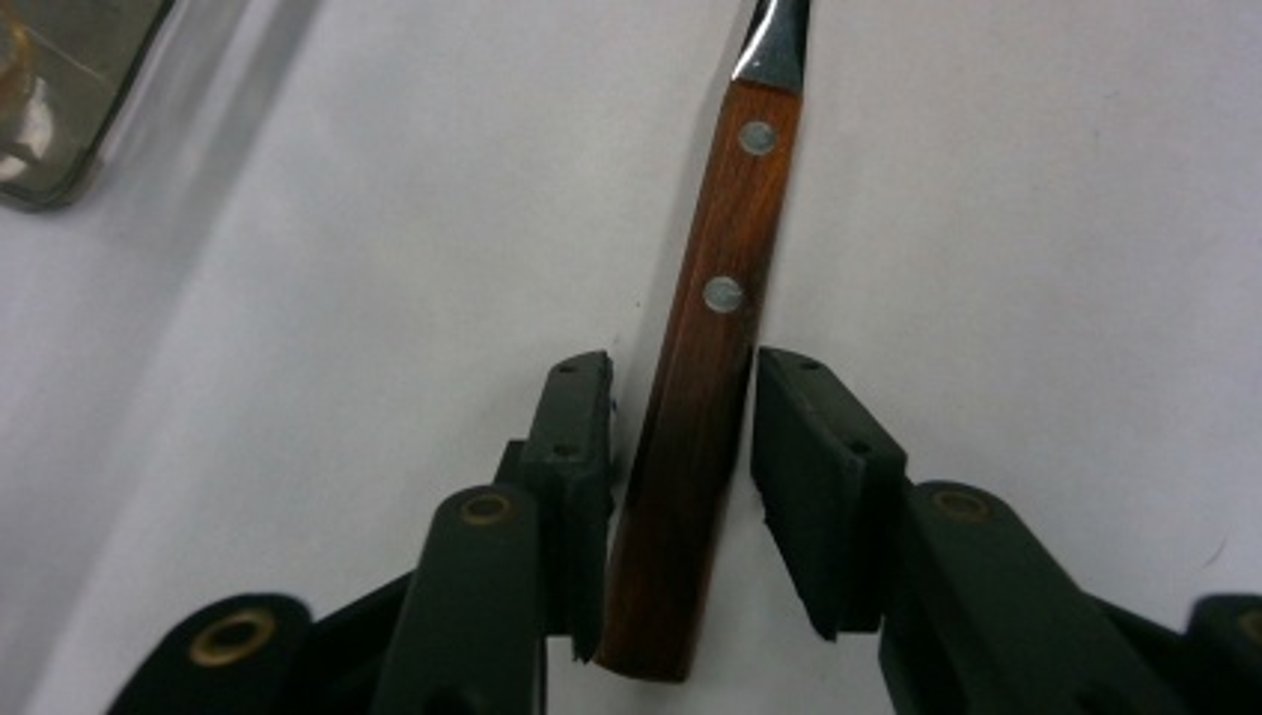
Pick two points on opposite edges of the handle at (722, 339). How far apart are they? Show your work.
Physical size ≈ 1.4 cm
Edge pixels: (669, 328), (753, 346)
Size in pixels = √((753 - 669)² + (346 - 328)²) = 86 px
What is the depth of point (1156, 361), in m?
0.111
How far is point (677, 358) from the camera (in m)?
0.102
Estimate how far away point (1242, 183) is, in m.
0.113
